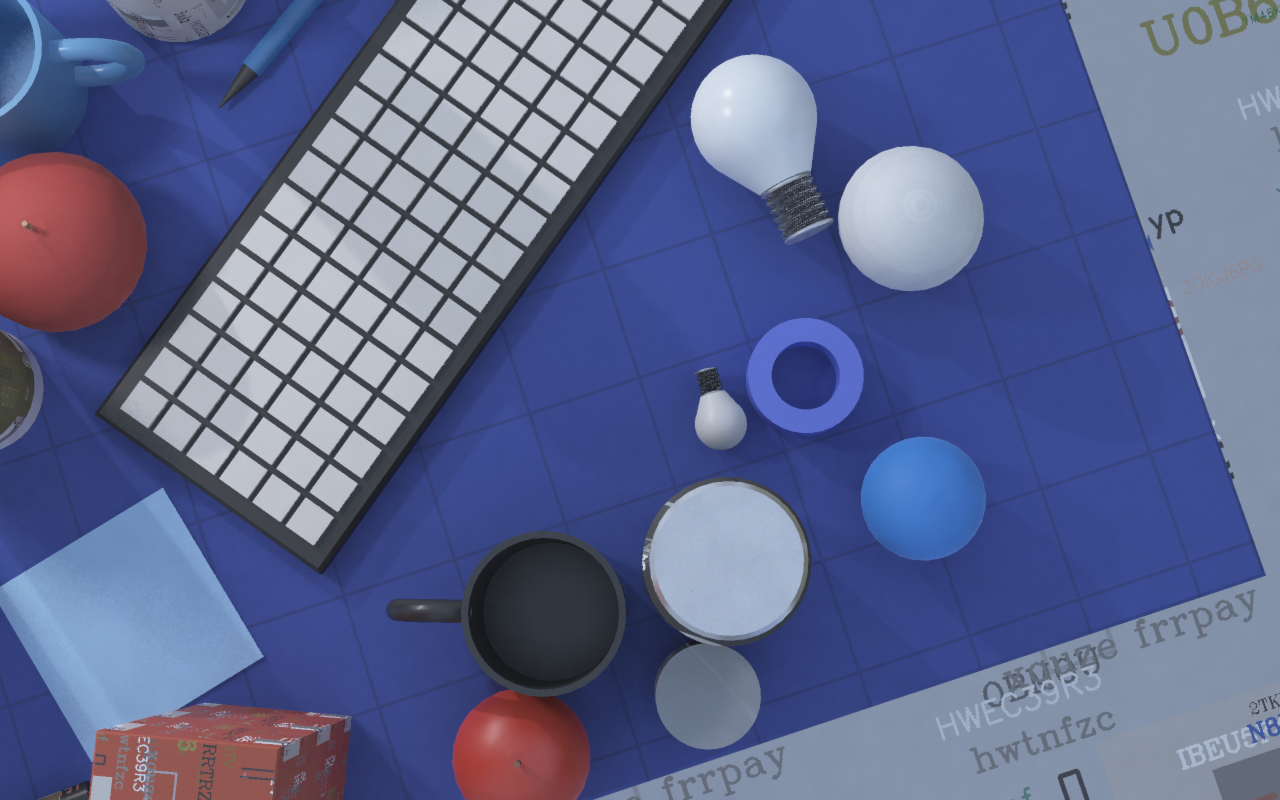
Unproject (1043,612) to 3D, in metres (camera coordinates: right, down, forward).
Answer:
(0.190, 0.100, 0.974)

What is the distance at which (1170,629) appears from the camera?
1613 millimetres

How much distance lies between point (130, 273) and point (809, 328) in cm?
31.2

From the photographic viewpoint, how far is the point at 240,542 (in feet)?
3.20

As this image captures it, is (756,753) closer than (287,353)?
No

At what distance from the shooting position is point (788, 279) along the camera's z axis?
38.91 inches

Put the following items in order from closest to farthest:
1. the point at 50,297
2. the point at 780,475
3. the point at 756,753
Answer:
1. the point at 50,297
2. the point at 780,475
3. the point at 756,753

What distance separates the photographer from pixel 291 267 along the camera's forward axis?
0.97 metres

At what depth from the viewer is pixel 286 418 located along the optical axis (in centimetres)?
96.4

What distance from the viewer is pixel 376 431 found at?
964mm

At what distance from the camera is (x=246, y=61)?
0.99 metres

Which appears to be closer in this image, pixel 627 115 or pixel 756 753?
pixel 627 115

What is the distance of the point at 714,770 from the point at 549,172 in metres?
0.75

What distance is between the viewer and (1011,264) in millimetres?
989

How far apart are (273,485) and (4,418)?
12.4 centimetres

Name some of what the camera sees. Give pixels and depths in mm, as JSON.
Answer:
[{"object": "mug", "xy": [50, 79], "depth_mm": 935}]

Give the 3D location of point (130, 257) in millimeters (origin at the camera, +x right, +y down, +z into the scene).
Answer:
(-230, -64, 937)

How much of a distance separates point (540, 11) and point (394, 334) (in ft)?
0.55
